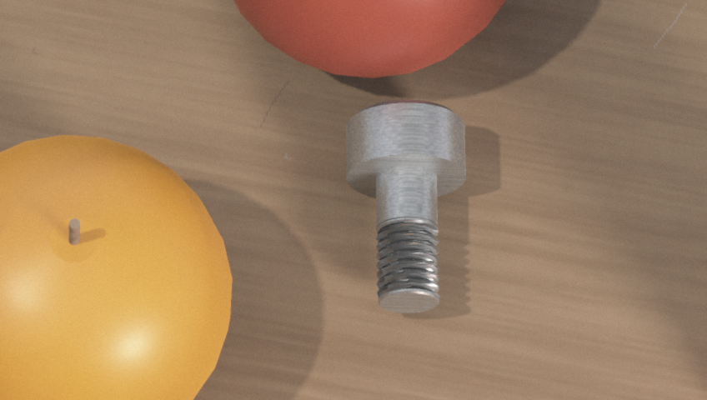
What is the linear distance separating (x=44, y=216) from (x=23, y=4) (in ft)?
0.369

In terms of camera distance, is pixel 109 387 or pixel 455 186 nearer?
pixel 109 387

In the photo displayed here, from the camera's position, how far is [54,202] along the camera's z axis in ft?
2.109

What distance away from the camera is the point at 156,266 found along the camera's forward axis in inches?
25.29

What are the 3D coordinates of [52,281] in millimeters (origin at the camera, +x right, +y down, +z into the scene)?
(-68, 18, 635)

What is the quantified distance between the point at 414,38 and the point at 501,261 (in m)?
0.067

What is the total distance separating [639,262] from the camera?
72.7cm

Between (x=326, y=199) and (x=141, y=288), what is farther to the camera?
(x=326, y=199)

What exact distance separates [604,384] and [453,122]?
0.077 metres

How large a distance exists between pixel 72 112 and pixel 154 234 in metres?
0.092

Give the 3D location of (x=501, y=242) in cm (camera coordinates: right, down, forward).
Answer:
(3.8, 1.1, 72.6)

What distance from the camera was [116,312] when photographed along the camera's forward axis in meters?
0.637

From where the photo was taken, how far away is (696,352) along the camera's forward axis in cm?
71.9

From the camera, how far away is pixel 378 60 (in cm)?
69.9

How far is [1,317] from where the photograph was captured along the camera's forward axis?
25.04 inches

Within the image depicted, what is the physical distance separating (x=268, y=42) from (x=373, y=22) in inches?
2.38

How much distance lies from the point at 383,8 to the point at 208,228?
71mm

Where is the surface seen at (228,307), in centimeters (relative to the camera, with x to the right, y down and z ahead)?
(-3.0, 2.5, 66.6)

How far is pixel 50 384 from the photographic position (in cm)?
63.8

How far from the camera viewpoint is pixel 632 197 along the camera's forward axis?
734 millimetres

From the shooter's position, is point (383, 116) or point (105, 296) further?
point (383, 116)
